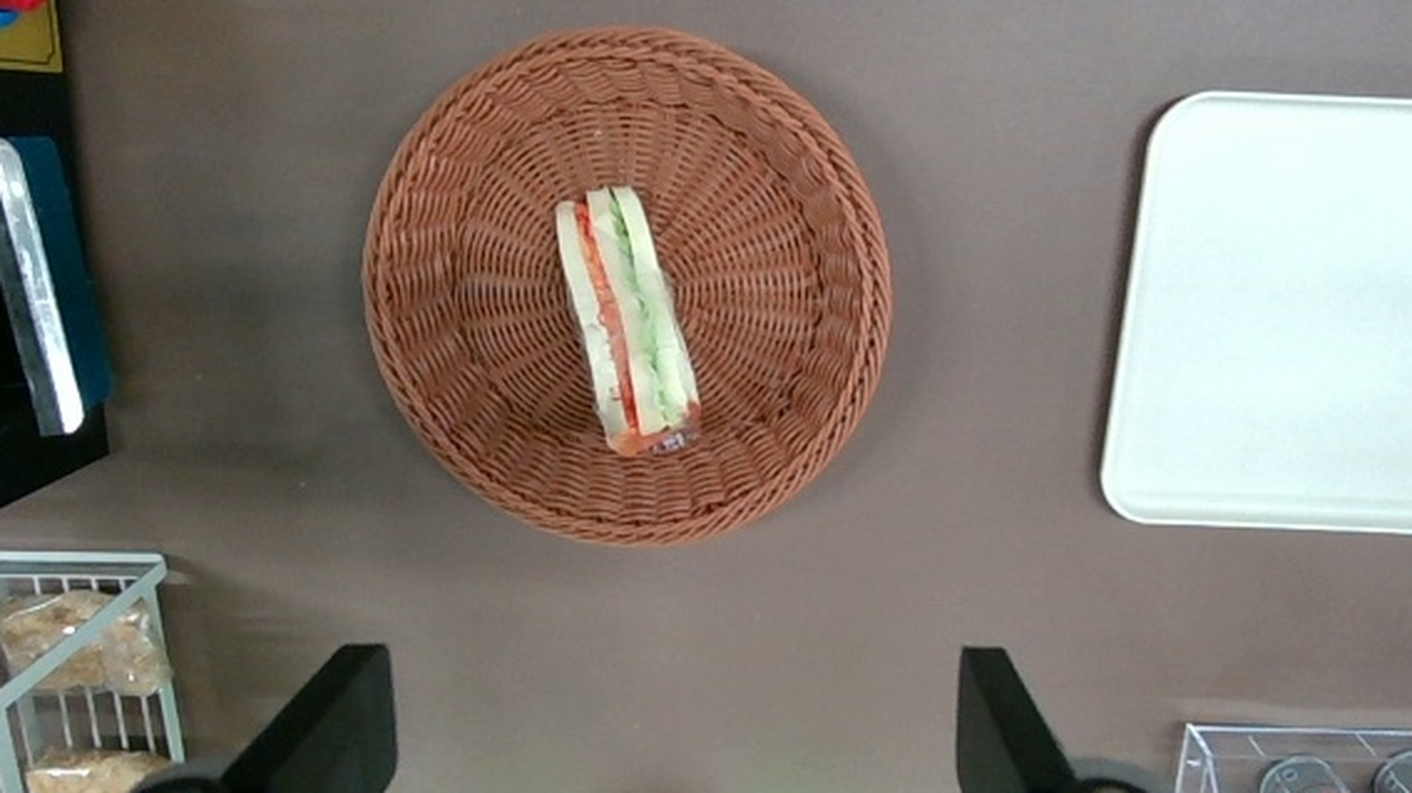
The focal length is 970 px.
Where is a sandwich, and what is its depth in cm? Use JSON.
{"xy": [645, 391], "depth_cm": 48.8}
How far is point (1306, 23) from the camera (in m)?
0.535
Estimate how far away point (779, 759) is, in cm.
67.3
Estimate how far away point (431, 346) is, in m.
0.570
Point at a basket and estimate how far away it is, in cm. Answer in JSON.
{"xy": [756, 197], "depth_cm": 55.8}
